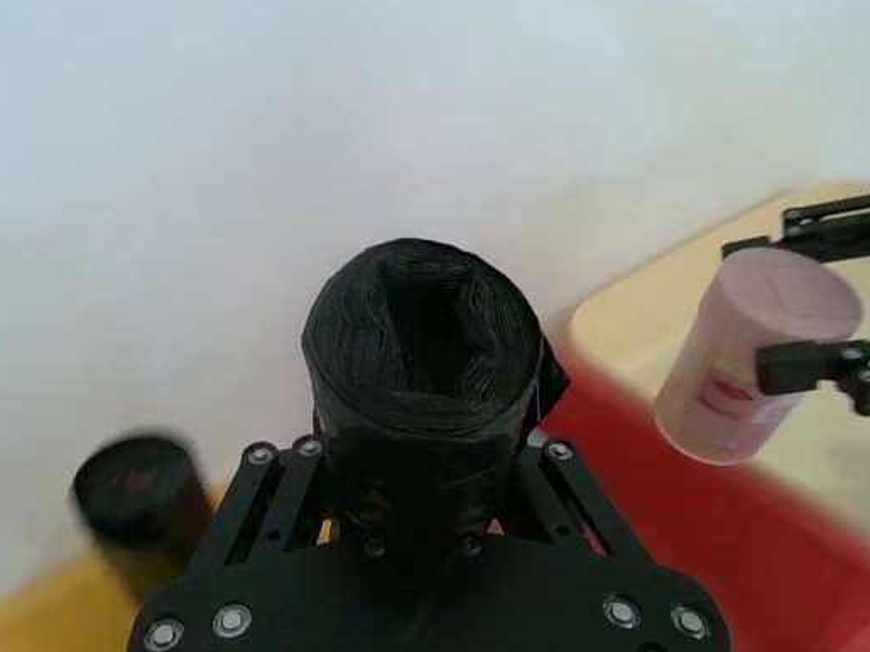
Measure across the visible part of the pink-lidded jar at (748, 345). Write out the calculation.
Actual span ≈ 8.3 cm
Edge pixels: (672, 441), (816, 262)
Span in pixels = √((816 - 672)² + (441 - 262)²) = 230 px
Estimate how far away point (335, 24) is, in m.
0.294
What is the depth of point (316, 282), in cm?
34.2
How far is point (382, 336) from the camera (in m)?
0.115
